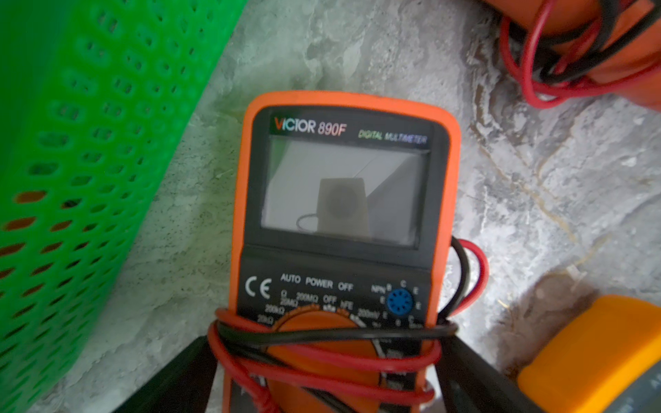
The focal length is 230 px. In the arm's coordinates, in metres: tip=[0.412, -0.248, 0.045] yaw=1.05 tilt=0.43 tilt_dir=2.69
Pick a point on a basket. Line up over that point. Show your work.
Basket: at (90, 143)
Going straight down, the gripper lands at: (324, 342)
Gap right in the picture ≈ -0.074 m
Gap up in the picture ≈ 0.072 m
Picture right, in the arm's axes = (cos(yaw), sin(yaw)) = (cos(1.05), sin(1.05)) = (0.498, 0.867)
Picture up, in the arm's axes = (-sin(yaw), cos(yaw)) = (-0.867, 0.498)
Move = gap right · picture right + gap up · picture up = -0.074 · (0.498, 0.867) + 0.072 · (-0.867, 0.498) = (-0.099, -0.028) m
Target = tip + move = (0.412, -0.248) + (-0.099, -0.028) = (0.313, -0.276) m
Length of the move = √((-0.099)² + (-0.028)²) = 0.103 m
Lined up before moving (within 0.02 m)? 0.103 ≥ 0.02, so no
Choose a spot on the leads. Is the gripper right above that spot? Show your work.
Leads: at (484, 272)
Going straight down, the gripper lands at: (324, 342)
Gap right in the picture ≈ 0.078 m
Gap up in the picture ≈ 0.021 m
Picture right, in the arm's axes = (cos(yaw), sin(yaw)) = (cos(1.05), sin(1.05)) = (0.498, 0.867)
Picture up, in the arm's axes = (-sin(yaw), cos(yaw)) = (-0.867, 0.498)
Move = gap right · picture right + gap up · picture up = 0.078 · (0.498, 0.867) + 0.021 · (-0.867, 0.498) = (0.021, 0.078) m
Target = tip + move = (0.412, -0.248) + (0.021, 0.078) = (0.433, -0.170) m
Length of the move = √(0.021² + 0.078²) = 0.081 m
Lined up (within 0.02 m)? 0.081 ≥ 0.02, so no
